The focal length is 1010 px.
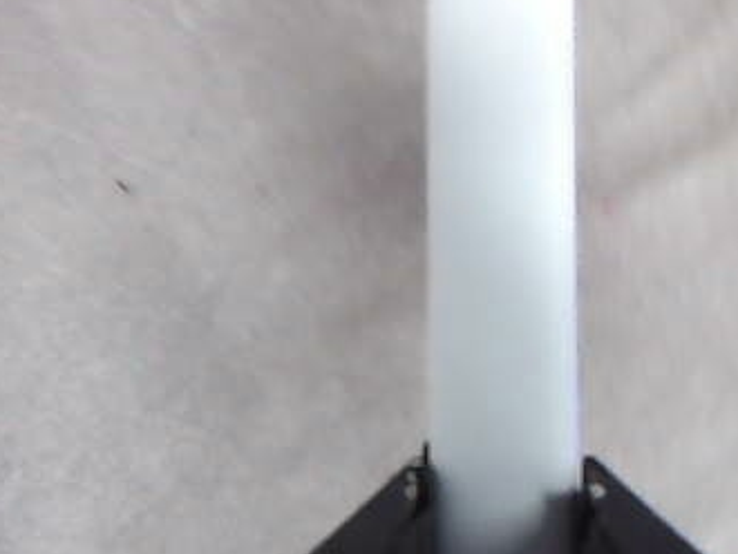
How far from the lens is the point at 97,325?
0.34 metres

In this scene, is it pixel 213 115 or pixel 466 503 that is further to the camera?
pixel 213 115

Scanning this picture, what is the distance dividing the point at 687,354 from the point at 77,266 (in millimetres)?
197

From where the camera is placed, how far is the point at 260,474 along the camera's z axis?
1.032 ft

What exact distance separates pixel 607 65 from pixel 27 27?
0.660ft

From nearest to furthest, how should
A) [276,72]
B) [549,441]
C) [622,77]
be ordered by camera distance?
[549,441] → [622,77] → [276,72]

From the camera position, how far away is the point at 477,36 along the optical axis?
11.6 centimetres

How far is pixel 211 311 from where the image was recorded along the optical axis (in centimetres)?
33.1

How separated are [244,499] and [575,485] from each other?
212 mm

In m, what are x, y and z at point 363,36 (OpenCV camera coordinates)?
(-0.002, -0.080, 0.342)

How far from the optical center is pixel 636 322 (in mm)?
297

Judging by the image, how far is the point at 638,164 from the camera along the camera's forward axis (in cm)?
30.8

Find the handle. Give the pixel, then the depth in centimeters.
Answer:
(499, 130), 11.5 centimeters

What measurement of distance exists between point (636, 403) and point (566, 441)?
0.614 ft

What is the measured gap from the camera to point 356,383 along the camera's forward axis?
0.31m

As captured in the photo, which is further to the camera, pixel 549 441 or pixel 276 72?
pixel 276 72

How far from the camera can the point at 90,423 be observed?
0.33 meters

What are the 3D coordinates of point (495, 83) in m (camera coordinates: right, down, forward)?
(0.014, -0.022, 0.115)
